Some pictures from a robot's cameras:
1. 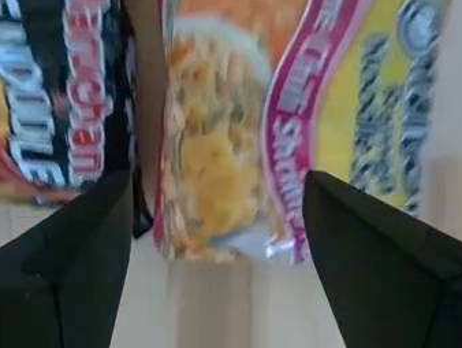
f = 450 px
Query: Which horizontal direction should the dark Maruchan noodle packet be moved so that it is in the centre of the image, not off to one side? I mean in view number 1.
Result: right
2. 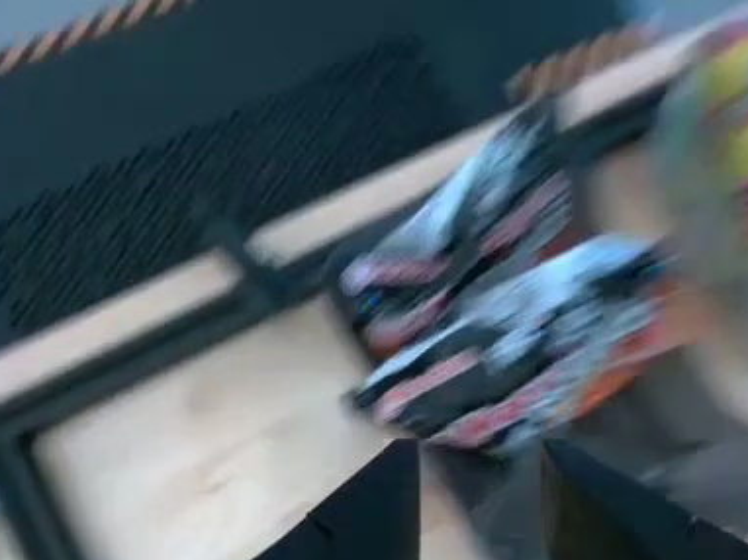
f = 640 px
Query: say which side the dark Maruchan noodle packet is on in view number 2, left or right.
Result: right
